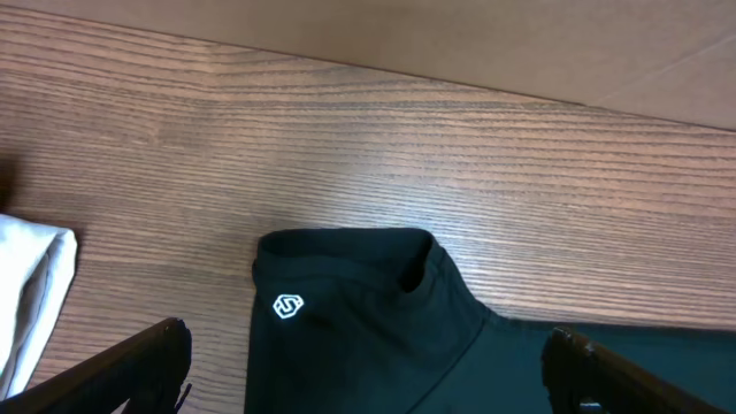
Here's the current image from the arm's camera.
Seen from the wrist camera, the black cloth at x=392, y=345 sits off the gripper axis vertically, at 12.2 cm down.
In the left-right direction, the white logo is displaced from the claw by 5.4 cm left.
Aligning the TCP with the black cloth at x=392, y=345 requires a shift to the right.
